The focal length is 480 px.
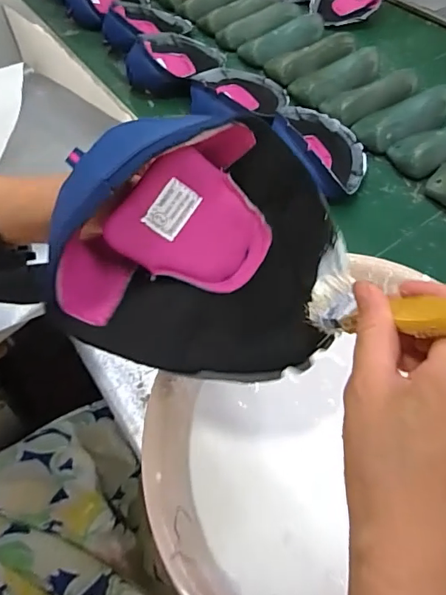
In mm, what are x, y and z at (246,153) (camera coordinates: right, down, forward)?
(17, -99, 311)

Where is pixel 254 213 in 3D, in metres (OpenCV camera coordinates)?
(0.023, -0.061, 0.326)

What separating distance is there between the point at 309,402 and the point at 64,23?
1112 millimetres

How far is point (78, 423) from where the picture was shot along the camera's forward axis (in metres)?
0.628

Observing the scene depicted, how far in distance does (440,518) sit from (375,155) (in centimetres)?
70.1

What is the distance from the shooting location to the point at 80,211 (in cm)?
27.0

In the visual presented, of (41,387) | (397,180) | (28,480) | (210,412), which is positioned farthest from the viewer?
(41,387)

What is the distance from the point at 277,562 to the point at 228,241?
0.240 meters

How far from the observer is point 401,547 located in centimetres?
20.7

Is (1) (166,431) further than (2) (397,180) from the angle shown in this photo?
No

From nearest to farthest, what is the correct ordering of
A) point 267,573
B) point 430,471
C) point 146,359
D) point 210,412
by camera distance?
point 430,471 < point 146,359 < point 267,573 < point 210,412

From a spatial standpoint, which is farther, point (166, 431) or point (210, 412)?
point (210, 412)

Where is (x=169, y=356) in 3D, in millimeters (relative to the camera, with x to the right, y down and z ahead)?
(-29, 30, 309)

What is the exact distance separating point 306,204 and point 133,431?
309 millimetres

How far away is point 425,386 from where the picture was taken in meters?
0.211

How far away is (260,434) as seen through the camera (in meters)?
0.452

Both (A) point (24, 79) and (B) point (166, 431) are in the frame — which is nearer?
(B) point (166, 431)

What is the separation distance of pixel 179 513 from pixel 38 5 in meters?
1.344

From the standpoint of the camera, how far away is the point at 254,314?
0.352 m

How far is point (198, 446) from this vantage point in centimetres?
45.0

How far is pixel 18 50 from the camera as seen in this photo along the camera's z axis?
89.0cm

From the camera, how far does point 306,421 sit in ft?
1.492

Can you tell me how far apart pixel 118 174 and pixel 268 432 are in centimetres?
27.7
